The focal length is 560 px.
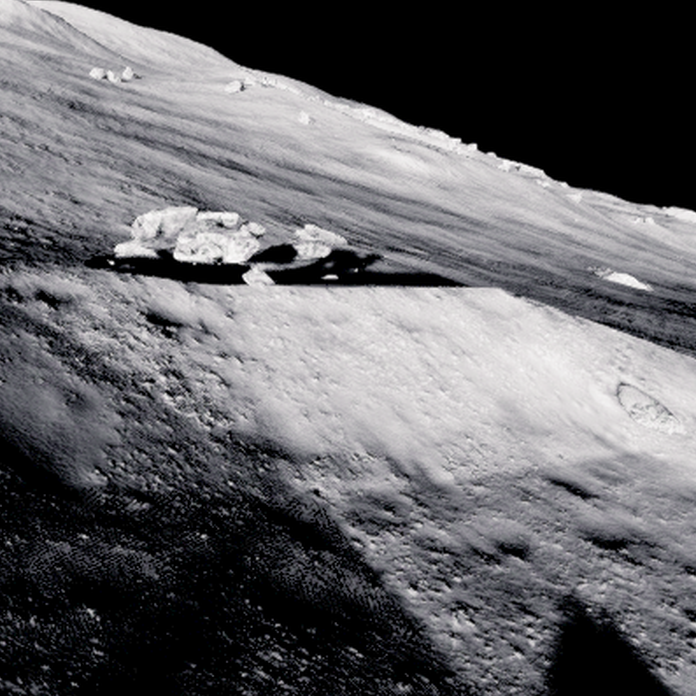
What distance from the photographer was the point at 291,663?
3898mm

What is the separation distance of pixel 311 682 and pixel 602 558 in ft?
13.0

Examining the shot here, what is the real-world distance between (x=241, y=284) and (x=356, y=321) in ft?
6.64

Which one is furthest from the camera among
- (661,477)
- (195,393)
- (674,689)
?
(661,477)

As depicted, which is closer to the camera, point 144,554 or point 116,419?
point 144,554

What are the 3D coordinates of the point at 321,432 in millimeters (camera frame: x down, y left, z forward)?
(959, 329, 6867)

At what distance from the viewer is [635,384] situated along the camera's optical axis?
10.6 meters

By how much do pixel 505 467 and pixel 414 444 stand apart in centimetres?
133

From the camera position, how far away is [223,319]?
7.81 meters

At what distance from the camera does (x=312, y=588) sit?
4.71 metres

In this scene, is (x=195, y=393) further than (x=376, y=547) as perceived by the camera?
Yes

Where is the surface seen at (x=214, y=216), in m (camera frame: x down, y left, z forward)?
(-2.71, 2.74, 11.10)

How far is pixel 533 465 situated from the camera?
8060 millimetres

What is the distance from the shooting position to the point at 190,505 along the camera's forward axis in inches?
194

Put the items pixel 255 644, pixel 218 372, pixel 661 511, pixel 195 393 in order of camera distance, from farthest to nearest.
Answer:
pixel 661 511 > pixel 218 372 > pixel 195 393 > pixel 255 644

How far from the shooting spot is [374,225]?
170 ft

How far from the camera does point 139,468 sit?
4995 millimetres

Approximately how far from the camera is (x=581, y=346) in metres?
11.0

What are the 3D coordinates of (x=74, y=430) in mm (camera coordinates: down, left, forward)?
(701, 2413, 4966)

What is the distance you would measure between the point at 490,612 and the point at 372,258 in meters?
33.6

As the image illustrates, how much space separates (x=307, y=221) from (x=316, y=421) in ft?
127

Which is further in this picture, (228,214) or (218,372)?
(228,214)

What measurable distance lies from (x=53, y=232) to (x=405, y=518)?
23011mm
